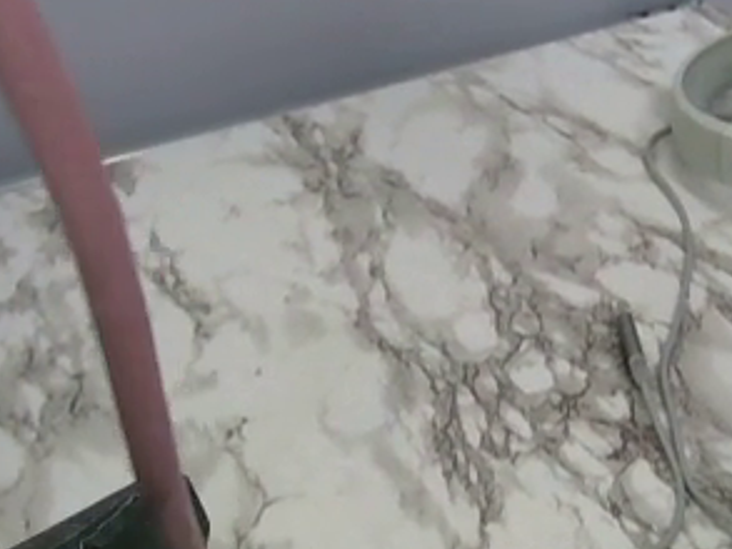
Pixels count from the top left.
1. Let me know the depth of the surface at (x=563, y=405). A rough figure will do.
19 inches
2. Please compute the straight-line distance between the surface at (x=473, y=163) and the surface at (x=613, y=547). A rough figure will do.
12 inches
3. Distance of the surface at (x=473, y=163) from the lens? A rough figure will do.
26 inches
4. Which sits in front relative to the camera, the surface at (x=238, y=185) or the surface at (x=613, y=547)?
the surface at (x=613, y=547)
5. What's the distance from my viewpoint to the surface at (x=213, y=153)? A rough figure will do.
26 inches
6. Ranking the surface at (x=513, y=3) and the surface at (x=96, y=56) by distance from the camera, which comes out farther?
the surface at (x=513, y=3)
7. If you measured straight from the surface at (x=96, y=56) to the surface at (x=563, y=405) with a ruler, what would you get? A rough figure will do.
16 inches
